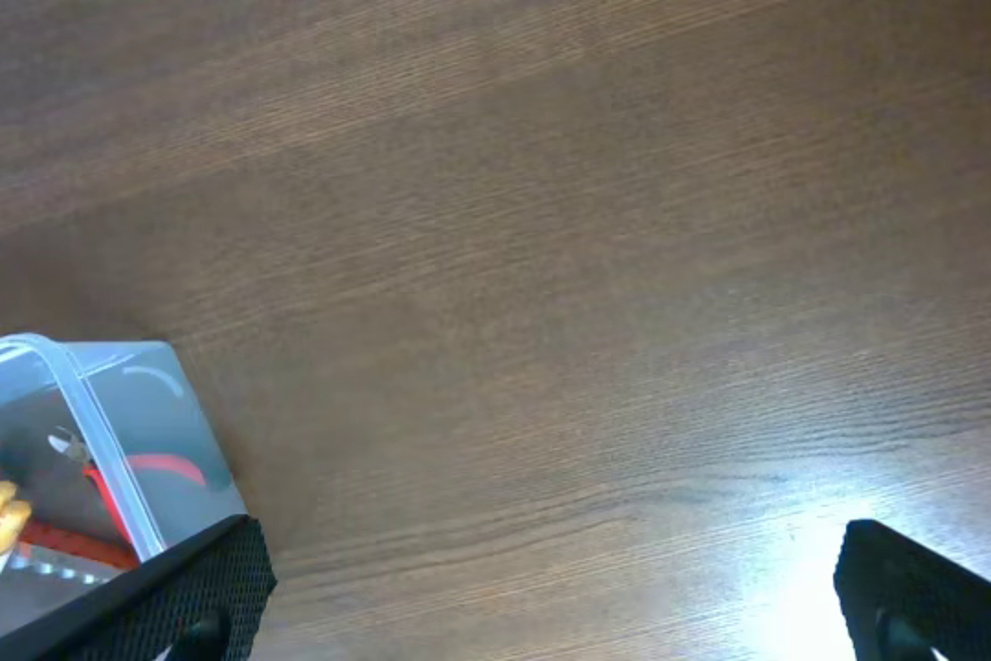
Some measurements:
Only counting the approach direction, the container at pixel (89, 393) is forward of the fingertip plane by 6.3 inches.
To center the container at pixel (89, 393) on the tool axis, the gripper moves 8.3 inches left and 2.7 inches down.
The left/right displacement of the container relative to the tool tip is 8.3 inches left.
